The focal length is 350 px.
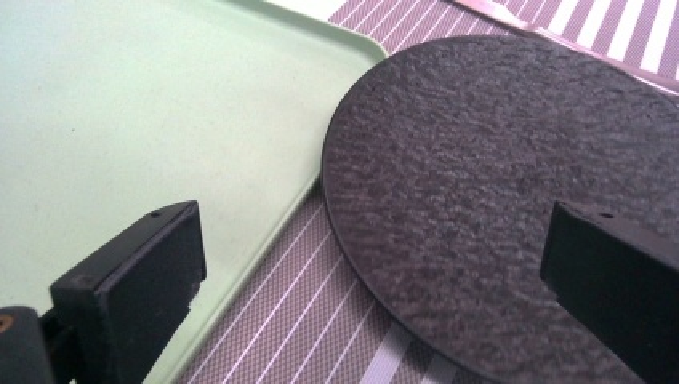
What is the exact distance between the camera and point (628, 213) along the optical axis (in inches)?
7.19

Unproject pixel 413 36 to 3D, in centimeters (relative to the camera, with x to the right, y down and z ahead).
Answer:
(5.8, -12.0, 26.7)

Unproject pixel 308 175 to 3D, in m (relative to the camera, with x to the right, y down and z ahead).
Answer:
(-0.018, -0.009, 0.202)

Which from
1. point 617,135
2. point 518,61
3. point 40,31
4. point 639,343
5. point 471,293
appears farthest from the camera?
point 40,31

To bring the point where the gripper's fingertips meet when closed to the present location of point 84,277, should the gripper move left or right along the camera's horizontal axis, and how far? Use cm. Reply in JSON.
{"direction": "left", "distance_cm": 5.2}

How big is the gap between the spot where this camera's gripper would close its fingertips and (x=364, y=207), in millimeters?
62

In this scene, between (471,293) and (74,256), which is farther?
(74,256)

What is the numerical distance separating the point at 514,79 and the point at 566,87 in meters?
0.032

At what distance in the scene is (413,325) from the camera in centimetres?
14.5

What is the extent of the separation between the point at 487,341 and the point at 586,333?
4.4cm

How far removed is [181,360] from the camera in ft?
0.499

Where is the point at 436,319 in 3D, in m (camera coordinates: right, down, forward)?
(0.042, 0.055, 0.148)

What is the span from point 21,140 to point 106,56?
8.1 cm

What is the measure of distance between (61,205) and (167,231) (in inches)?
6.61

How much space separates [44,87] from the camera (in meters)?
0.239

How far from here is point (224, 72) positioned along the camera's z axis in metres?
0.245

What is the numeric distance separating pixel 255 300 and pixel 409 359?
0.255 ft

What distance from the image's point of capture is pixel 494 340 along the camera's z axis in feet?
0.478

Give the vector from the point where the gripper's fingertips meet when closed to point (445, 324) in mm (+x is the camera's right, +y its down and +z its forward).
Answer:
(37, 50, 35)

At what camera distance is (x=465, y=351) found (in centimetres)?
14.1

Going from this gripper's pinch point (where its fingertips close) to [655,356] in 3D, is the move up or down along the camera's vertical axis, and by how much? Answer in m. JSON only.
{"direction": "down", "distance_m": 0.024}

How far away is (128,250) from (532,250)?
0.575 feet

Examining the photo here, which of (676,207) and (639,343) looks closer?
(639,343)

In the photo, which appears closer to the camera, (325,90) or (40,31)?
(325,90)

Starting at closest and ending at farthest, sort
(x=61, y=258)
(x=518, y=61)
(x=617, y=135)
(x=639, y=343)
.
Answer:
(x=639, y=343), (x=61, y=258), (x=617, y=135), (x=518, y=61)

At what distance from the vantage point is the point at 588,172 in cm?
19.5

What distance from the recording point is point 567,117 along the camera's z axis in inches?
8.35
